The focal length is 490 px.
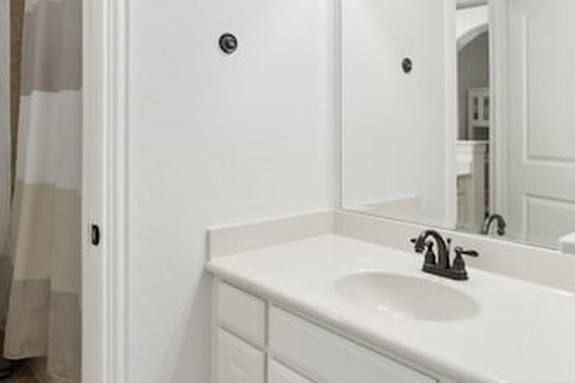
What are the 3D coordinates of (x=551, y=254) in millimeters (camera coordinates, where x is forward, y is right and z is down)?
(1308, 730, 170)

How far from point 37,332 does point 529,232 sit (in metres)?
1.92

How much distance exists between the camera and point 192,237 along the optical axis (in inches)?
63.0

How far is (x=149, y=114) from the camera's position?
146 cm

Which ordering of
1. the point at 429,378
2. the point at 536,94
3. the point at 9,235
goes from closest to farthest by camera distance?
the point at 429,378 → the point at 536,94 → the point at 9,235

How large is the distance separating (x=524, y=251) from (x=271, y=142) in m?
0.90

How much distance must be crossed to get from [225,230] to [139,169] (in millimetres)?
354

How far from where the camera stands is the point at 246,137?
169 cm

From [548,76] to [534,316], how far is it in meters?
0.67

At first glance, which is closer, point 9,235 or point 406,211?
point 406,211

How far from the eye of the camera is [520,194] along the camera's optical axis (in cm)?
142

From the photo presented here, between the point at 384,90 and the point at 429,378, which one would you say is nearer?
the point at 429,378

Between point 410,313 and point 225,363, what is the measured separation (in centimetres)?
59

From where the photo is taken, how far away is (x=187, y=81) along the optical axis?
1.52 metres

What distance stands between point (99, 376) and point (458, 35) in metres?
1.51

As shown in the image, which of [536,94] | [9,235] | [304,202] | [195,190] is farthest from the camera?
[9,235]

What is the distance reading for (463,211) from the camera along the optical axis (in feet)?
5.13

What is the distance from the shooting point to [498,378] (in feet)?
2.87

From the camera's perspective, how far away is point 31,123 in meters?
2.02

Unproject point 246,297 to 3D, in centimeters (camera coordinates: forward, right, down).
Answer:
(149, -11, 30)

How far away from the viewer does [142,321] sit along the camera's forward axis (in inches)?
60.6

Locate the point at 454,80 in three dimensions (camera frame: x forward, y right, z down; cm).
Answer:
(155, 57, -38)
